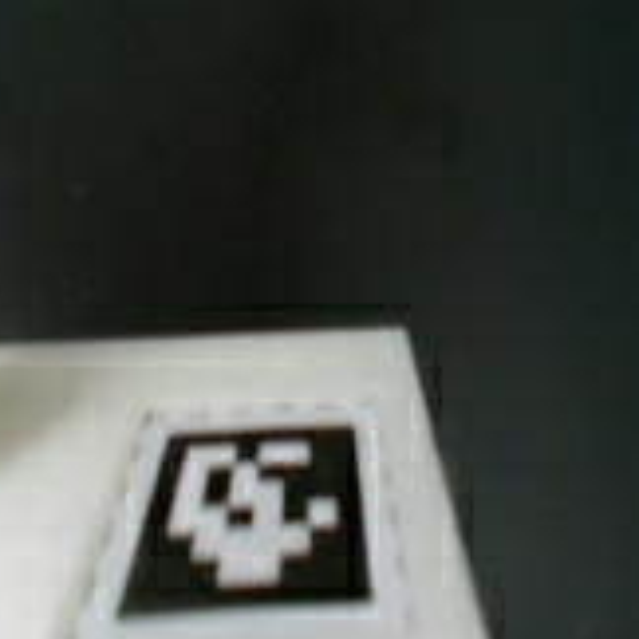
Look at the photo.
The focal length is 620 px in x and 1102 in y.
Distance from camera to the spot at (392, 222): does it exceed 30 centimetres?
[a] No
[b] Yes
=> a
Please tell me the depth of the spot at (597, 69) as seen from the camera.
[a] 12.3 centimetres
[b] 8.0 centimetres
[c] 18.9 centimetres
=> a
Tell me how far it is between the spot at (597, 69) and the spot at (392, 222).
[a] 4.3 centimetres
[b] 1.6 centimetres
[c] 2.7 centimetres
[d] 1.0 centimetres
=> a
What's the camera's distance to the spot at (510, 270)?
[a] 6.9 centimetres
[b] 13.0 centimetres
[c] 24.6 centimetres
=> b
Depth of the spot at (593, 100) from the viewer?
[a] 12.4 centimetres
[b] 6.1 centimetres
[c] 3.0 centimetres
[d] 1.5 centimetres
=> a
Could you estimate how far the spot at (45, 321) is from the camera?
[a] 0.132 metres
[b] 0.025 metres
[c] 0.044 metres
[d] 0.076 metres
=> a
